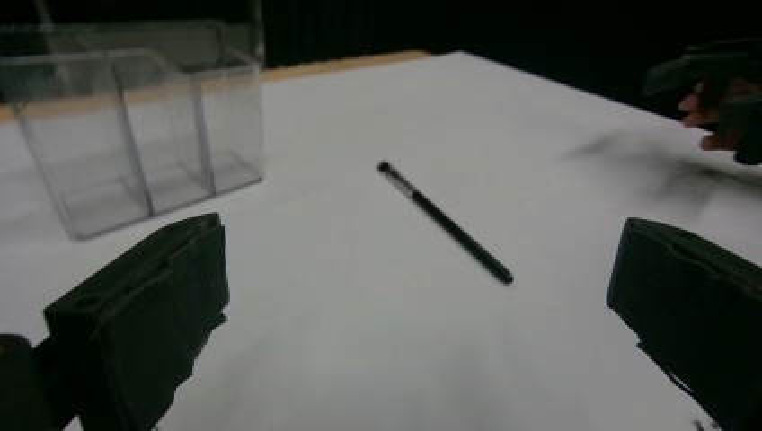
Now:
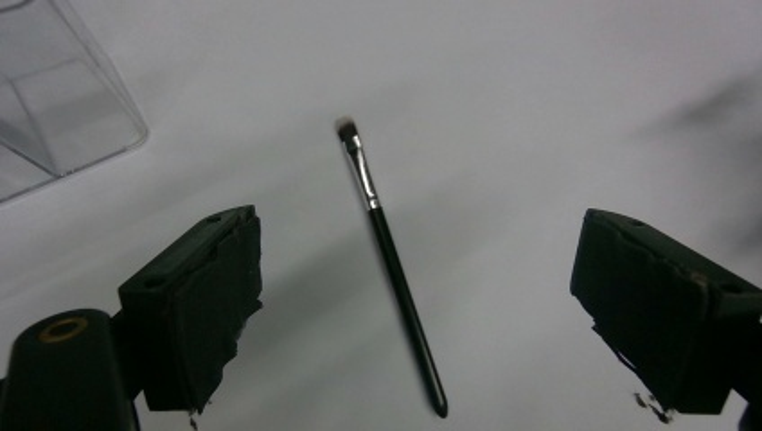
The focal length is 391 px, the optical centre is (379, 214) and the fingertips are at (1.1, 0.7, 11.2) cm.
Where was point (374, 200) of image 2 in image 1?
[412, 189]
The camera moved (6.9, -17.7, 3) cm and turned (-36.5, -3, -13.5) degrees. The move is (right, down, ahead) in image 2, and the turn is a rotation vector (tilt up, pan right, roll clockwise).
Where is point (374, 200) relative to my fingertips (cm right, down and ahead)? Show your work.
Same point in image 1: (412, 189)
Lens distortion: small
With the camera's turn undone = (412, 189) rotated by (36.5, 3, 13.5) degrees = (489, -98)
Disparity in y = -98 − 200 = -298 px
Pixels from centre = -98 − 214 = -312 px
Depth = (focal length × move down − pixels from centre × move ahead) / disparity = (391 × (-17.7) − (-312) × 3) / (-298) = (-6920.7 − (-936)) / (-298) = -5984.7 / (-298) = 20.1 cm
Right of the camera = (x − centre x) × depth / focal length = (374 − 379) × 20.1 / 391 = -0.3 cm
Down from the camera = (y − centre y) × depth / focal length = (200 − 214) × 20.1 / 391 = -0.7 cm
From the fingertips = (right, down, depth) − fingertips = (-0.3, -0.7, 20.1) − (1.1, 0.7, 11.2) = (-1.4, -1.4, 8.9) cm
Would the fingertips close on that exact spot? no
